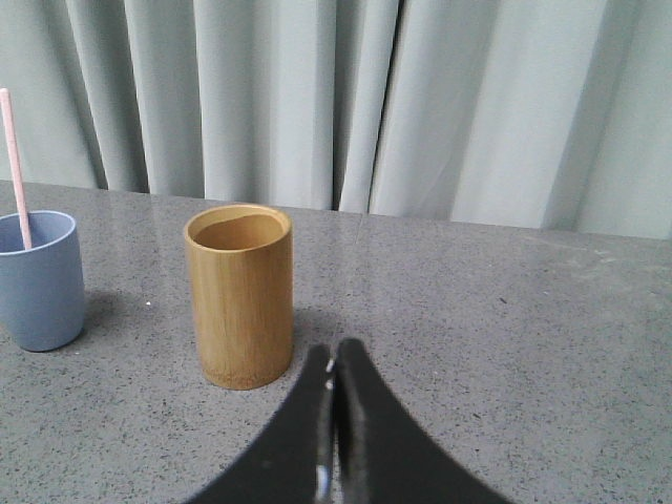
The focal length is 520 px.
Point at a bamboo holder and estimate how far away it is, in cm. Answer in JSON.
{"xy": [239, 297], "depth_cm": 37.0}
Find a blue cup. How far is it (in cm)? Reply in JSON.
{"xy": [41, 279], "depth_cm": 40.8}
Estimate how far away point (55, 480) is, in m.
0.34
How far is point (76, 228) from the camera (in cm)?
43.6
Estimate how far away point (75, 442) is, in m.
0.36
